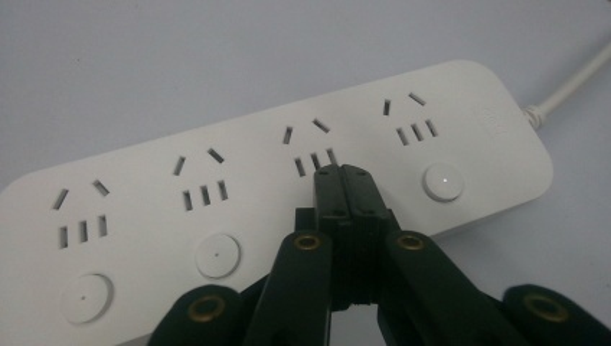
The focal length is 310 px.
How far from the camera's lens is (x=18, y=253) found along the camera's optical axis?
0.103 m

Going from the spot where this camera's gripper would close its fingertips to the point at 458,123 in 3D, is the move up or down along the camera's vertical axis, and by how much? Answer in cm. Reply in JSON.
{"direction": "up", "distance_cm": 2.6}

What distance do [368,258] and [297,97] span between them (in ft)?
0.365

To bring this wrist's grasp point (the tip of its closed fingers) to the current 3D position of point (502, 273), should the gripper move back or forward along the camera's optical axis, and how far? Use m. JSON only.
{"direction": "forward", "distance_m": 0.022}

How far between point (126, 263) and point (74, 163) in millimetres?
45

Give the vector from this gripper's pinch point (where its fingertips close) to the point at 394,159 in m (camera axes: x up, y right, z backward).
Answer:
(0.012, 0.025, -0.006)

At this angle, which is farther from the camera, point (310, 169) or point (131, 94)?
point (131, 94)

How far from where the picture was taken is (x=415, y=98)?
0.426 feet

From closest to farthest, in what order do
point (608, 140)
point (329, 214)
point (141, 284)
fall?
1. point (329, 214)
2. point (141, 284)
3. point (608, 140)

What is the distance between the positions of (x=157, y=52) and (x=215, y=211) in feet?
0.380

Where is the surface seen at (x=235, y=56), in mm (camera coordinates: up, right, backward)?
(65, -39, -174)

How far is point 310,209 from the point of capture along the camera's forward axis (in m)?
0.093

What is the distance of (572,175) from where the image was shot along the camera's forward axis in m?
0.152

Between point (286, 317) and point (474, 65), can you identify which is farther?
point (474, 65)

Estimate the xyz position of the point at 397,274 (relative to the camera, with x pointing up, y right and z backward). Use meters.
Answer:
(-0.020, 0.018, -0.061)

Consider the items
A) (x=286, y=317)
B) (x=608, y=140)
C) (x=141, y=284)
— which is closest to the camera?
(x=286, y=317)

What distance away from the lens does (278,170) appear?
4.55 inches

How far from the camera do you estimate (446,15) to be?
0.622 ft

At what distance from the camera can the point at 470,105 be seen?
5.03 inches

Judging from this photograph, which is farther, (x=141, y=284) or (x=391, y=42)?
(x=391, y=42)

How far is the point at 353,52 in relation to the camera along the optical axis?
0.177 m

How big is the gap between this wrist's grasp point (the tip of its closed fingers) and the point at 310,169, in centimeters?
1.1

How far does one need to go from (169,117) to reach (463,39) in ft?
0.562

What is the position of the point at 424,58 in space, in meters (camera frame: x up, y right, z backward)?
(0.065, 0.068, -0.177)

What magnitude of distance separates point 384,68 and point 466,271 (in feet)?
0.365

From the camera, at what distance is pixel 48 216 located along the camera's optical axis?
10.8 centimetres

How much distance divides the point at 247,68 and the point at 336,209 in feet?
0.402
